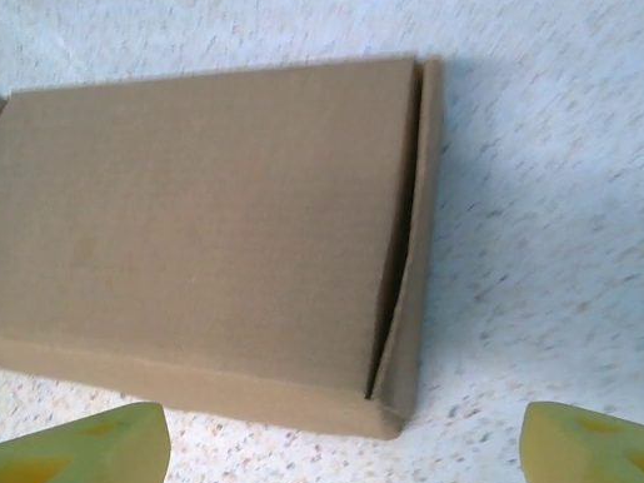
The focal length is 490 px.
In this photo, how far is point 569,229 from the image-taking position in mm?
224

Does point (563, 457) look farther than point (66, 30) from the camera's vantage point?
No

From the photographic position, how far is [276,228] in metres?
0.210

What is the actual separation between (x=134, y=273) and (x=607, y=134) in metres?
0.236

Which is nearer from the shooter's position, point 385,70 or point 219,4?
point 385,70

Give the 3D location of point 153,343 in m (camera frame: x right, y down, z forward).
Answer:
(-0.071, 0.043, 0.207)

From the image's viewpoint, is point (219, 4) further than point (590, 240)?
Yes

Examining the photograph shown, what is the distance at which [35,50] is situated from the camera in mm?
436

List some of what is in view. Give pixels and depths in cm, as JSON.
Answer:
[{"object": "paper box", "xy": [196, 215], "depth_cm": 22.7}]

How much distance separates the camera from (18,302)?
242mm

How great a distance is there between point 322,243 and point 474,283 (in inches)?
3.14

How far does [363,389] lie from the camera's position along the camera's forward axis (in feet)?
0.560

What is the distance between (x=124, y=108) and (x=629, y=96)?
268 millimetres

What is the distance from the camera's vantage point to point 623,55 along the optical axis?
25.0cm

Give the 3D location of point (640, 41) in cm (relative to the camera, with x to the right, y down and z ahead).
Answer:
(16.7, -10.4, 25.0)

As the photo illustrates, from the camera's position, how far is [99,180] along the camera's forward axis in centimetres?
25.8

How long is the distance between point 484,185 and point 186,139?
153mm

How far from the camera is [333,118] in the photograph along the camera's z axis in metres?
0.226
